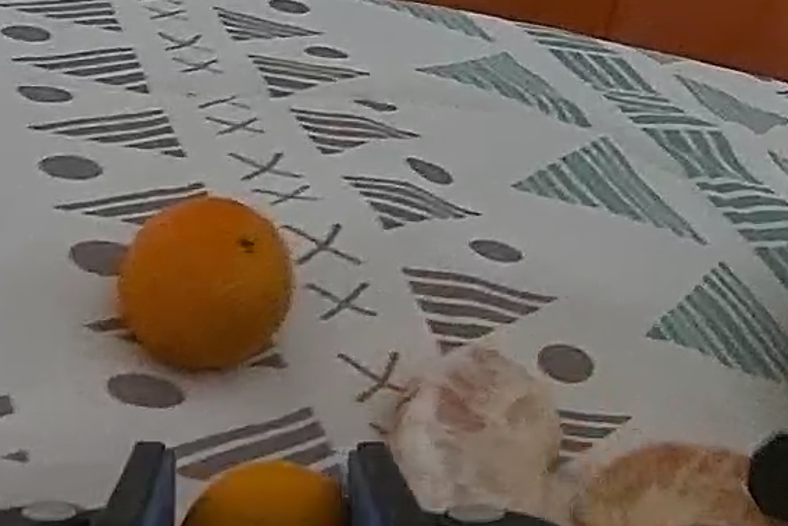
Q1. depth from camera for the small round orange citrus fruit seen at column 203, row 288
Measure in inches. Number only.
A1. 9.1

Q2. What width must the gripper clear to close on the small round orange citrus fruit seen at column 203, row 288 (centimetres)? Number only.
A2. 4.0

